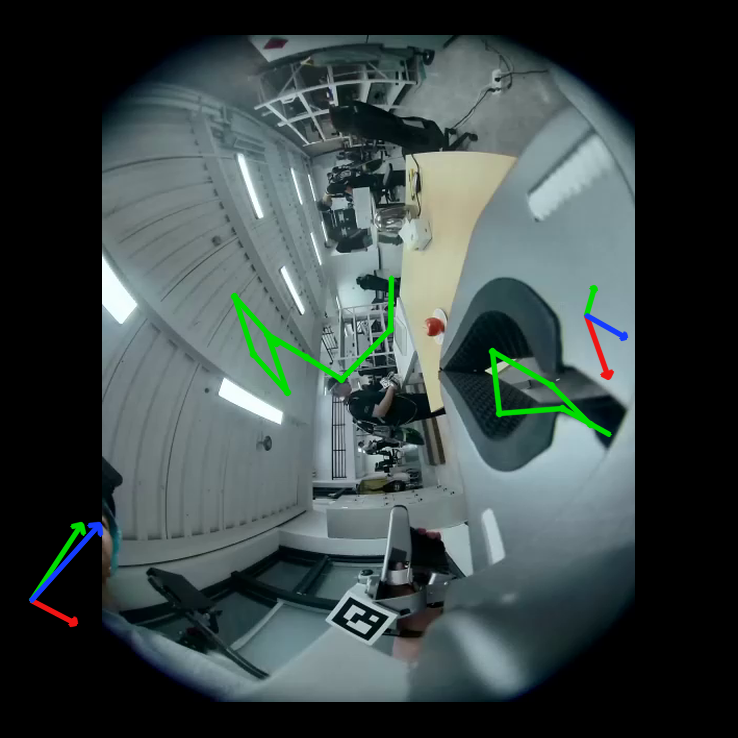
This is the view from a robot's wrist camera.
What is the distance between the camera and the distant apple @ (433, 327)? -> About 0.58m
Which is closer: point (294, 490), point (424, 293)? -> Point (424, 293)
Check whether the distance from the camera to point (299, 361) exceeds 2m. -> Yes
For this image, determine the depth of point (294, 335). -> About 3.66m
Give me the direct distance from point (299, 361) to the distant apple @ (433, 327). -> About 3.79m
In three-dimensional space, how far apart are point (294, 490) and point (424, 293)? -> About 3.85m
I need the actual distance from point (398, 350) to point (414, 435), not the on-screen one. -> About 0.99m
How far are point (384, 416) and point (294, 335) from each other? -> About 3.15m
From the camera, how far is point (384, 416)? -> About 1.52m
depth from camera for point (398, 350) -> About 1.72m
